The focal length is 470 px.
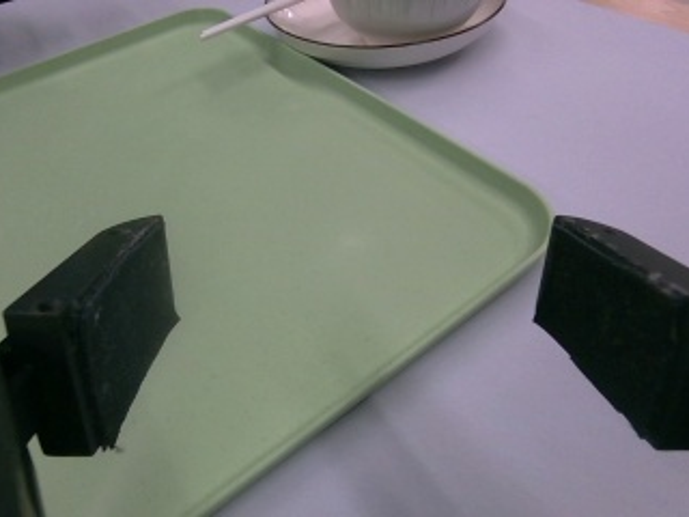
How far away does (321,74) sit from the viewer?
0.321 m

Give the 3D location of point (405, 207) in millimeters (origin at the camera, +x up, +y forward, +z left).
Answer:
(26, 238, -31)

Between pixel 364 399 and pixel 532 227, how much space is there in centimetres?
11.4

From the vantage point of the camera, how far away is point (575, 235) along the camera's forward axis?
0.092m

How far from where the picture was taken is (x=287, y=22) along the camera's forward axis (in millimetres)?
370

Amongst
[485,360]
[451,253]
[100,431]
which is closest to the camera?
[100,431]

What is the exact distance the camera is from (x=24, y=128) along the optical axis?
0.320m

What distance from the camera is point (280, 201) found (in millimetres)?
249

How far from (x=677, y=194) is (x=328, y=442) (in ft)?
0.679

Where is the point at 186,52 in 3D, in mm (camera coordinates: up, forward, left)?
(168, 377, 130)

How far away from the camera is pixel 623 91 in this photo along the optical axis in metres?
0.297

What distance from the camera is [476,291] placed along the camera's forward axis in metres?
0.202

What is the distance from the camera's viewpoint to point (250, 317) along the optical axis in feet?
0.659

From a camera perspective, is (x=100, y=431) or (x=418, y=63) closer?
(x=100, y=431)

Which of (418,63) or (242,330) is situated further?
(418,63)

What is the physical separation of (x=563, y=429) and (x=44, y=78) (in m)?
0.425

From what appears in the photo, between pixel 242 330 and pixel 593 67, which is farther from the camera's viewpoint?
pixel 593 67

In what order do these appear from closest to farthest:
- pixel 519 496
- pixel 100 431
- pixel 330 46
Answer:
pixel 100 431
pixel 519 496
pixel 330 46

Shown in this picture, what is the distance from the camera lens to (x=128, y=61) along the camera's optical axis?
1.236ft

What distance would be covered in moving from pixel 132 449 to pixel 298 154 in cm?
17.7

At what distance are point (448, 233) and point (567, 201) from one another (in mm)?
66

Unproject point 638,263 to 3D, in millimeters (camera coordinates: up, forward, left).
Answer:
(-1, 80, -49)

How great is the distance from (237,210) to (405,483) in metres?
0.156
